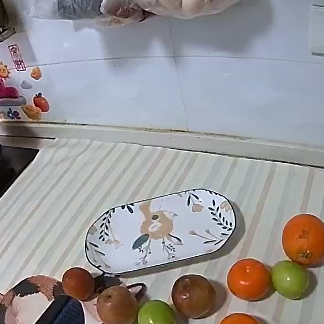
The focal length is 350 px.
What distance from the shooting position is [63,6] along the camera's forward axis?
550mm

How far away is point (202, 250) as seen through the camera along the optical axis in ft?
1.872

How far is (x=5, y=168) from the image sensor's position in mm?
939

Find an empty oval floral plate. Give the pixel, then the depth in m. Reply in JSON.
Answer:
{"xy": [162, 230], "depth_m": 0.628}

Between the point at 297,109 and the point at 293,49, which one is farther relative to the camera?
the point at 297,109

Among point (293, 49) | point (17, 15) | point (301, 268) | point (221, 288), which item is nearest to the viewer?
point (301, 268)

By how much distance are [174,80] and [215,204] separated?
0.273m

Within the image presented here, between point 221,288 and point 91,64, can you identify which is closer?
point 221,288

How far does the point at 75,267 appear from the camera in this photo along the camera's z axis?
0.616 meters

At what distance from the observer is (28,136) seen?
104.5 cm

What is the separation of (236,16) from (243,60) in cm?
8.9

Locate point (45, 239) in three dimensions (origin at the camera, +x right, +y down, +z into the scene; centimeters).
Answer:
(-24.9, 15.4, 69.0)

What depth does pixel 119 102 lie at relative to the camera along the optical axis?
824mm

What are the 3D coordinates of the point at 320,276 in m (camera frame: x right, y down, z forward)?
(0.248, 0.179, 0.485)

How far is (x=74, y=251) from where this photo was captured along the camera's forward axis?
64.4cm

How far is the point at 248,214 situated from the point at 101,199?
0.316m

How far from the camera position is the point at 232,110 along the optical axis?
0.704 metres

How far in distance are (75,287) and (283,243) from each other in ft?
1.133
